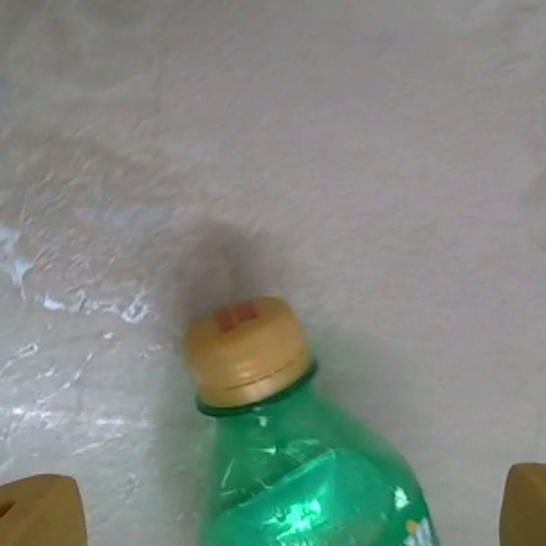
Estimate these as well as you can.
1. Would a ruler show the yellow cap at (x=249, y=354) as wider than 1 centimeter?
yes
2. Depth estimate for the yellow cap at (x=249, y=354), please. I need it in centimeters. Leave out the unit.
16.5
